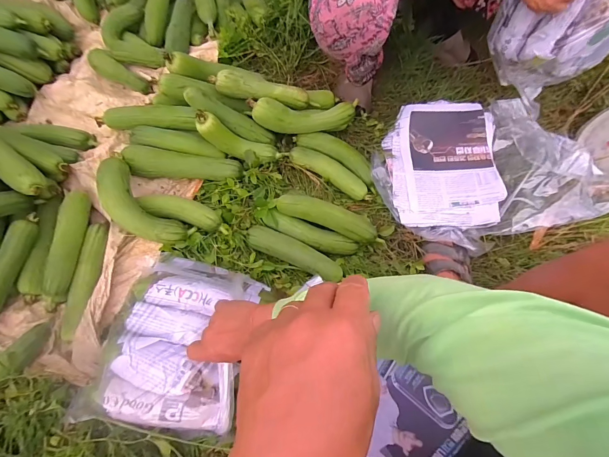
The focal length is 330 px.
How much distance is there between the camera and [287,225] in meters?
0.73

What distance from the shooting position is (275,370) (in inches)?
7.33

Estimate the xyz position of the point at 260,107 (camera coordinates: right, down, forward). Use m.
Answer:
(-0.102, -0.278, 0.751)

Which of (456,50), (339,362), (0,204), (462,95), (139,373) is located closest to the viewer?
(339,362)

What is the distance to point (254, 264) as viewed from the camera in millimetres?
707

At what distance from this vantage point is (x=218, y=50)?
33.08 inches

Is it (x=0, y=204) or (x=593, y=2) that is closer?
(x=593, y=2)

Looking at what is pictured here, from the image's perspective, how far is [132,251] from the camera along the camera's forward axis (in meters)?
0.70

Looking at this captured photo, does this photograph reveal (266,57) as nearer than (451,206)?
No

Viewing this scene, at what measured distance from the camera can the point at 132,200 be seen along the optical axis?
683 millimetres

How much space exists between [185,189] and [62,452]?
1.790 ft

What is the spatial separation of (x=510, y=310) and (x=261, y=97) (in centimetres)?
70.3

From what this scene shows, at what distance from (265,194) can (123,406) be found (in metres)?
0.46

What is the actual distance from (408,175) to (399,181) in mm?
28

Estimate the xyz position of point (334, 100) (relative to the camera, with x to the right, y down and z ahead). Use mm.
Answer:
(81, -340, 867)

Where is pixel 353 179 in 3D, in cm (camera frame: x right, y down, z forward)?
(11.7, -11.6, 77.8)

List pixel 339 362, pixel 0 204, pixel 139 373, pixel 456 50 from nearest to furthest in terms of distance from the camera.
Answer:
pixel 339 362, pixel 139 373, pixel 0 204, pixel 456 50

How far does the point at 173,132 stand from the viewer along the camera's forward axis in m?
0.77

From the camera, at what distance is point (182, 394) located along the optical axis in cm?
49.7

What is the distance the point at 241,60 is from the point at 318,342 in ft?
2.97

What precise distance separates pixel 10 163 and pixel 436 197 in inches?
35.97

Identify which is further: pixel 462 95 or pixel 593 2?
pixel 462 95

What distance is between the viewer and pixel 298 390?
174 mm
